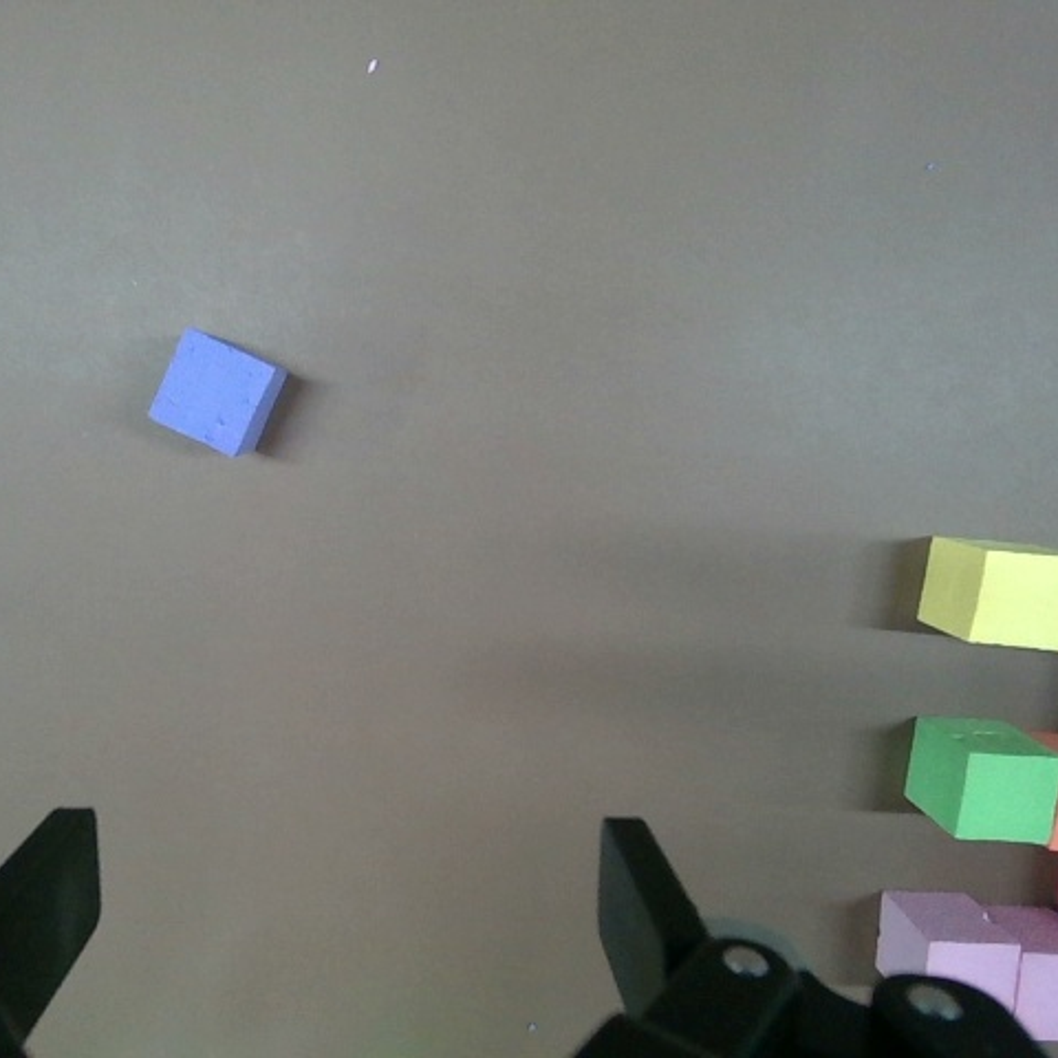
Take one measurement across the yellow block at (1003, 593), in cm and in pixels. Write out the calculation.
Real size ≈ 6.1 cm
Opposite edges: (995, 642), (1013, 544)
Apparent size = √((1013 − 995)² + (642 − 544)²) = 100 px
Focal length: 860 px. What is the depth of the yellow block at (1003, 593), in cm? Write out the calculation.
Distance = focal length × real size / apparent size = 860 × 6.1 / 100 = 52.5 cm
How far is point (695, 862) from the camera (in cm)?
61.7
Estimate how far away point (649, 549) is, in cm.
58.4
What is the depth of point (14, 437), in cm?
58.6
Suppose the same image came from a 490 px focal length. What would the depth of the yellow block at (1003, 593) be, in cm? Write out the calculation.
Distance = focal length × real size / apparent size = 490 × 6.1 / 100 = 29.9 cm
